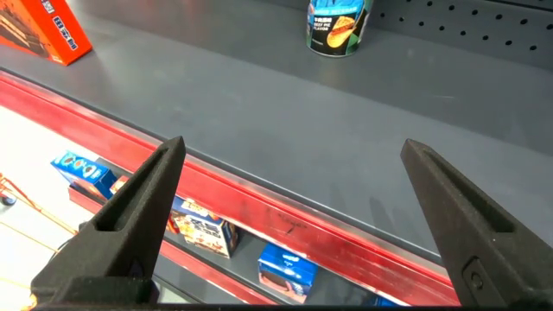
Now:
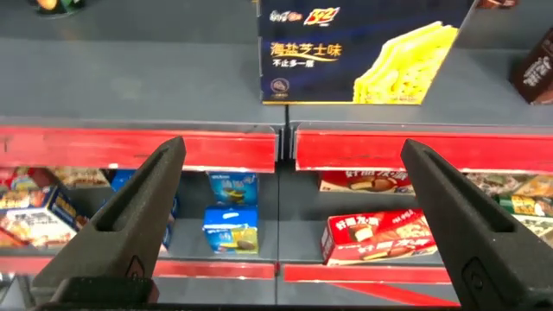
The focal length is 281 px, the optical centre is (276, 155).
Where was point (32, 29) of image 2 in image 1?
[290, 62]
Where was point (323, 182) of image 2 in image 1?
hidden
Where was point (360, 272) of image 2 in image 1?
out of view
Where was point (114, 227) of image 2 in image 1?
on the gripper
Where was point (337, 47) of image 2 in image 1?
out of view
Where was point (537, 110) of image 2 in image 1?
out of view
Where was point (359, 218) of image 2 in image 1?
out of view
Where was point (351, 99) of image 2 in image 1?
out of view
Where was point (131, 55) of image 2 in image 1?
[418, 137]
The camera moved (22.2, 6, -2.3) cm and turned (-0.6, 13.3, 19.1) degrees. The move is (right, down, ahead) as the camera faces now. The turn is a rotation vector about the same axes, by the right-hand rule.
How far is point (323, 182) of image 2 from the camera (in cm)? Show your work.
Same point in image 1: hidden, so can't triangulate
Depth ≈ 61.5 cm
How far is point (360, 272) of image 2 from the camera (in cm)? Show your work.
Same point in image 1: out of view, so can't triangulate
Depth ≈ 54.2 cm
